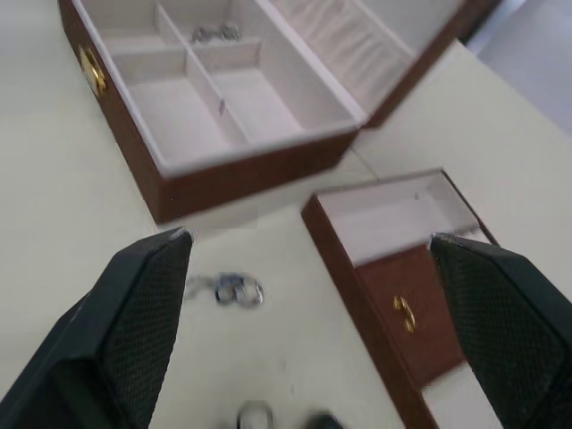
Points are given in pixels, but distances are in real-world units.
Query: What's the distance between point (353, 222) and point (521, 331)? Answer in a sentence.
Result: The distance separating point (353, 222) and point (521, 331) is roughly 21.1 cm.
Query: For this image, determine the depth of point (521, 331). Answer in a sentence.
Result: Relative to the camera, point (521, 331) sits at a depth of 6.6 cm.
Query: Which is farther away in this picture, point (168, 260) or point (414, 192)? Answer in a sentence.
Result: Of point (168, 260) and point (414, 192), the camera is farther from point (414, 192).
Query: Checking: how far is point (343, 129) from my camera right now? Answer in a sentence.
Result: Relative to the camera, point (343, 129) sits at a depth of 28.7 cm.
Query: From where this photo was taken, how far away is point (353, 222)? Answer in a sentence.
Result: The camera's distance to point (353, 222) comes out to 27.7 cm.
